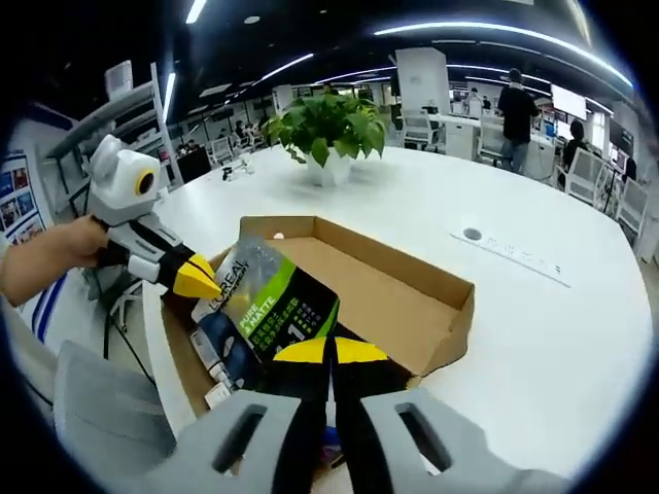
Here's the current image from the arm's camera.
how far away is the spot at pixel column 236, row 97 from the camera in this shot
(Unit: centimeters) Just the number.

500.9

i need the depth for the spot at pixel column 482, row 277
(Unit: centimeters) Just the number.

28.4

Who is nearer to the camera, the spot at pixel column 464, row 214 or the spot at pixel column 444, row 106?

spot at pixel column 464, row 214

Could you work out the distance between the spot at pixel column 272, row 346 and the spot at pixel column 464, row 214, in centimeters? Just the number.

48.1

i need the depth for the spot at pixel column 272, row 346
(Unit: centimeters) Just the number.

14.7

Depth of the spot at pixel column 314, row 179 from the viewer, in centimeters? Just the number.

69.6

